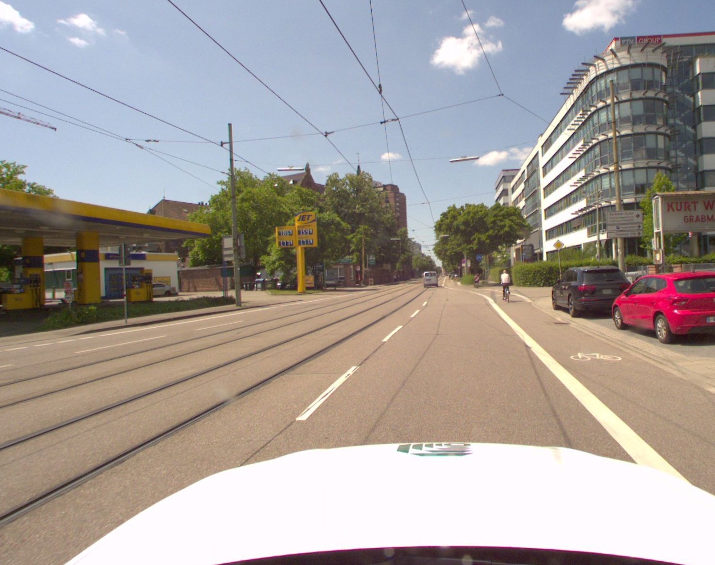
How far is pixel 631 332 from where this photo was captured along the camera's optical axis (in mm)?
10339

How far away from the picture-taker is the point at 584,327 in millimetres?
11806

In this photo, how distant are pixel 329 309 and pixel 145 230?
51.2ft

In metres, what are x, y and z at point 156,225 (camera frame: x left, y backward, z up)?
(11.77, -29.55, 3.40)

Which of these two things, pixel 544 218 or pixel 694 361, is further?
pixel 544 218

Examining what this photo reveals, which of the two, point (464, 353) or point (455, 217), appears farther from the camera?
point (455, 217)

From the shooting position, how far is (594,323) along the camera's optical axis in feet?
41.1

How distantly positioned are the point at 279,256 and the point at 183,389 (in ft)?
147

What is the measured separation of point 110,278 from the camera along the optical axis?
5444 centimetres

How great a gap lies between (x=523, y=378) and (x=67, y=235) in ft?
116

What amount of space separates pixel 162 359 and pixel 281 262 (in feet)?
135

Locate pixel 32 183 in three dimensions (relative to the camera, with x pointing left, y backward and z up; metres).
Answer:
(39.34, -62.98, 12.18)

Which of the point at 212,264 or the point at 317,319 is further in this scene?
the point at 212,264

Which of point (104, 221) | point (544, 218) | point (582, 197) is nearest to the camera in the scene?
point (104, 221)

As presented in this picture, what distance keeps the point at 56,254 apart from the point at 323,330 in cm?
4395

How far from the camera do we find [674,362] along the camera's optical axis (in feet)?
22.1

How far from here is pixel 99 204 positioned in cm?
2579

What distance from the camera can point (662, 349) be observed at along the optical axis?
7.82m

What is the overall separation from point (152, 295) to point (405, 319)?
24363 mm

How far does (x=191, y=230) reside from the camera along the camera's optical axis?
32679mm

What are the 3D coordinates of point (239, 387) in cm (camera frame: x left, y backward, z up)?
(162, -687, -148)

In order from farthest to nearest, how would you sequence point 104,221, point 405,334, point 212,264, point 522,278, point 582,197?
point 212,264, point 582,197, point 522,278, point 104,221, point 405,334

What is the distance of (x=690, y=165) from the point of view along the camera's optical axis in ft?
127
